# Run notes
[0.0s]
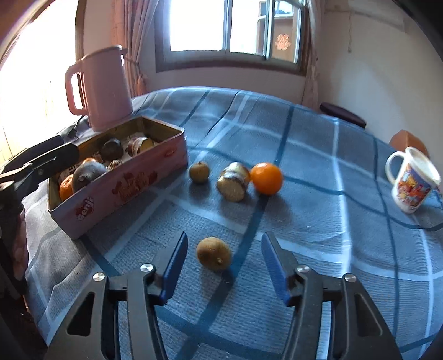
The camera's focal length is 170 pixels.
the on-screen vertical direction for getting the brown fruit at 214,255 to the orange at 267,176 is up
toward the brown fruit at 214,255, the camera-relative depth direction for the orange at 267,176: closer
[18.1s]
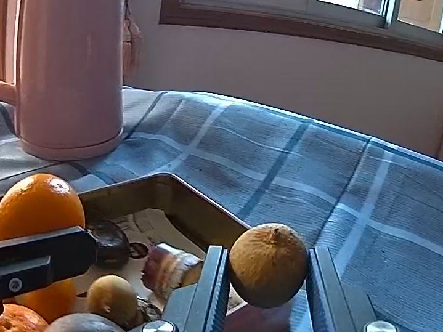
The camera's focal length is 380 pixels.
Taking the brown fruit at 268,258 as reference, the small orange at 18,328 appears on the left side in the photo.
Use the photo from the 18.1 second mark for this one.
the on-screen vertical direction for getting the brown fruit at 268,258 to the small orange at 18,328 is down
